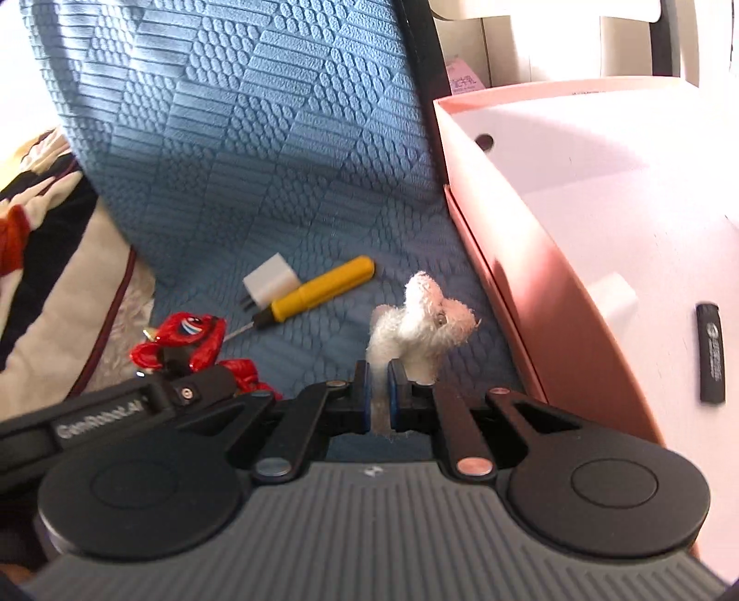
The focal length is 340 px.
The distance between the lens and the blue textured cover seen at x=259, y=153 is 29 cm.
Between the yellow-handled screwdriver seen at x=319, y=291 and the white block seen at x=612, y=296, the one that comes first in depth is the white block.
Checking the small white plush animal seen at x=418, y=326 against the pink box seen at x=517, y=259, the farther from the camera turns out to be the pink box.
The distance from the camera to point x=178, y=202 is 32 cm.
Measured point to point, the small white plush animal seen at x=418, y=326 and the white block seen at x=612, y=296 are 12 cm apart.
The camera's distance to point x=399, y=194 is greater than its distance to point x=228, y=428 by 26 cm.
